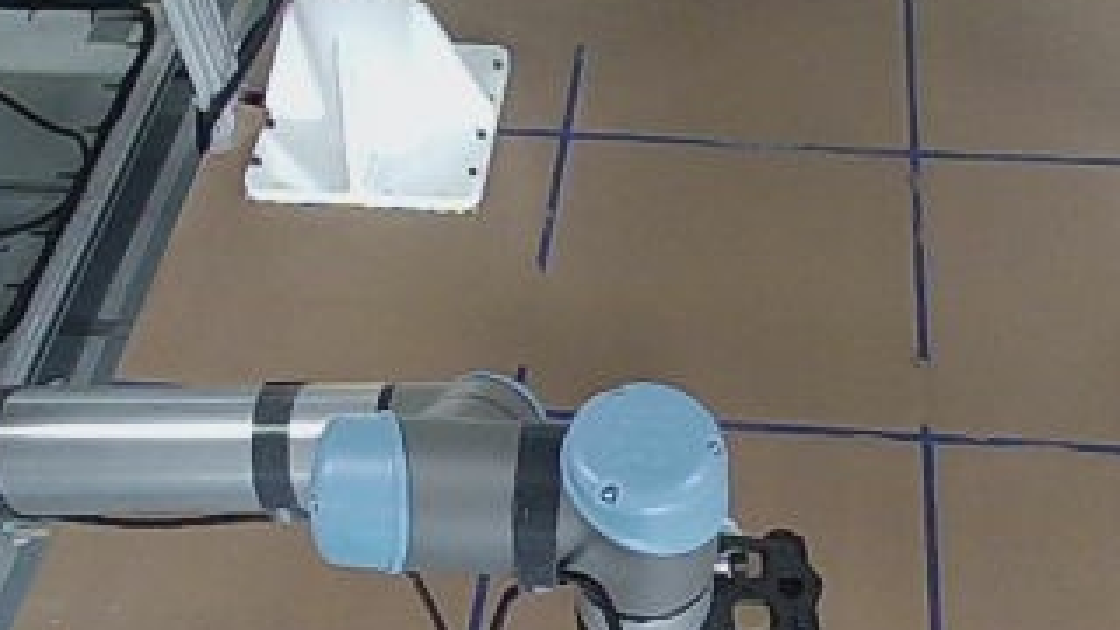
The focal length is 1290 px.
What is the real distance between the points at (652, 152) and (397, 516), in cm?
95.4
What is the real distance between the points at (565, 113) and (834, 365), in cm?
47.5
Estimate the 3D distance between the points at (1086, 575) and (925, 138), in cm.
58.2
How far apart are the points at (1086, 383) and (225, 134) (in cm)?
97.9
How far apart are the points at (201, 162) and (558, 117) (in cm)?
40.5
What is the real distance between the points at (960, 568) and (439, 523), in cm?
66.9
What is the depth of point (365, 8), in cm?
129.3
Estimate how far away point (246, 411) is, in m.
0.721
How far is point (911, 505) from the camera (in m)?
1.194
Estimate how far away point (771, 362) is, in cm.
129.3
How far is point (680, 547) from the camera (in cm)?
59.6
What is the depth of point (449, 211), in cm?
140.5
